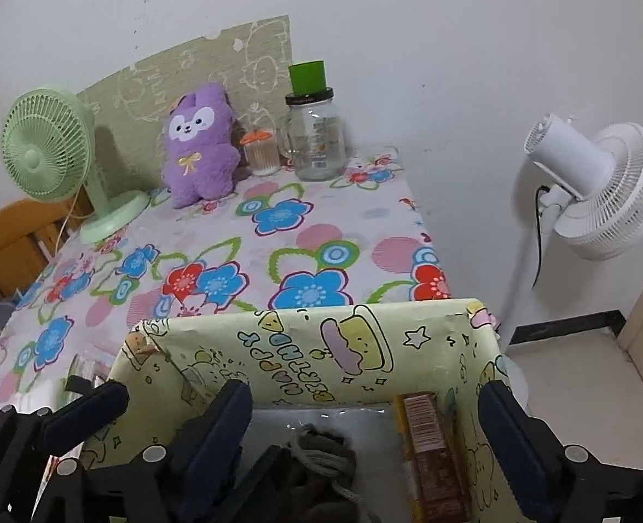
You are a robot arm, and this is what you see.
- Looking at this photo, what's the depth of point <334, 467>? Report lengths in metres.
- 0.151 m
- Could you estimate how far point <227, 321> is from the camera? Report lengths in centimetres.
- 16.7 cm
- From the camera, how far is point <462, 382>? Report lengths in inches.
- 5.9 in
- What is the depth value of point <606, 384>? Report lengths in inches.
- 30.8 in
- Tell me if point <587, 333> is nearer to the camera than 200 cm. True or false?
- true
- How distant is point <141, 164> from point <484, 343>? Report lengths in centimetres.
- 74.4 cm
